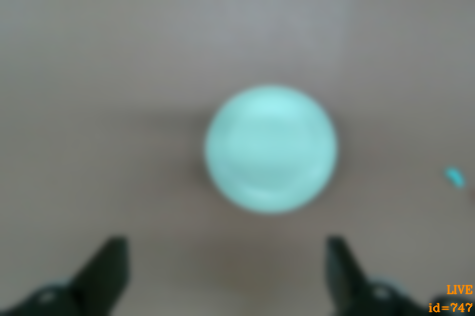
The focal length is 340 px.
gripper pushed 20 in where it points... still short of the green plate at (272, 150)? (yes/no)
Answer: no
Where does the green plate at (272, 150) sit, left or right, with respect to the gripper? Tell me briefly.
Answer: That's right.
